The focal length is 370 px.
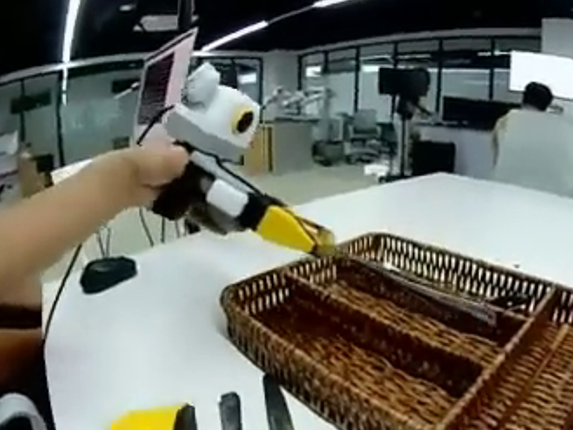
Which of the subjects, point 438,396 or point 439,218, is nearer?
point 438,396

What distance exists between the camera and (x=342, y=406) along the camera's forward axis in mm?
233

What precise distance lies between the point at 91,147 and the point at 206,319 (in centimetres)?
576.2

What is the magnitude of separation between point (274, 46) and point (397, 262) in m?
6.249

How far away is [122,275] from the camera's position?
53.3cm

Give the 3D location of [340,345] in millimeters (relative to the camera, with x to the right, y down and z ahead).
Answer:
(48, 124, 335)

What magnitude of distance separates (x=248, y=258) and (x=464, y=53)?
5480 millimetres

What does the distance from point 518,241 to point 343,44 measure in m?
5.836

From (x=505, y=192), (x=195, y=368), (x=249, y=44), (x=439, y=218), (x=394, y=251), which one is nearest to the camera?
(x=195, y=368)

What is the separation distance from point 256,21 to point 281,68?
1033 mm

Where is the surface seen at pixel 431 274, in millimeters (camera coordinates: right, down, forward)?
(181, 74, 436)

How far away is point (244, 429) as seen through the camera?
0.249 meters

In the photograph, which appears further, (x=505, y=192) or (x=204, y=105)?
(x=505, y=192)

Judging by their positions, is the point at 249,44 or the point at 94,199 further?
the point at 249,44

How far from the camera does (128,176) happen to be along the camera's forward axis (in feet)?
1.041

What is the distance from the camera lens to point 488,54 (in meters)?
4.458

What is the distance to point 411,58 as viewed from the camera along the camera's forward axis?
17.011ft

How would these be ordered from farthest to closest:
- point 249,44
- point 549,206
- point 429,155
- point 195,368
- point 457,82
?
point 249,44
point 457,82
point 429,155
point 549,206
point 195,368

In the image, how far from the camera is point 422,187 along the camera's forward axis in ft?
3.242

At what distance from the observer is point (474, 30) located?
4543mm

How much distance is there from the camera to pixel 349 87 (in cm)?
570.9

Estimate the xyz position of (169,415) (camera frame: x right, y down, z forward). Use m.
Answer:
(-0.040, 0.058, 0.098)

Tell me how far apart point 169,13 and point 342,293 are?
17.776 ft
